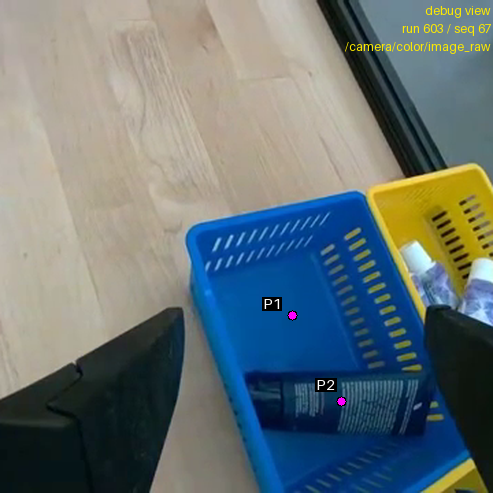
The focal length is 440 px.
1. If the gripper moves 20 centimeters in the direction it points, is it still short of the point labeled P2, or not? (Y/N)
N.
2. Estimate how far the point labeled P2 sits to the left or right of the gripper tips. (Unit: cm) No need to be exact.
Maybe 3 centimeters to the right.
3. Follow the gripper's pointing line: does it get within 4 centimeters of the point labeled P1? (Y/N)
N.
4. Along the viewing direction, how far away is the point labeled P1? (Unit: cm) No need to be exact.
It's 27 centimeters away.
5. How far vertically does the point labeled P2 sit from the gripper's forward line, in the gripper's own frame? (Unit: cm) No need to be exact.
9 centimeters down in the tool frame.
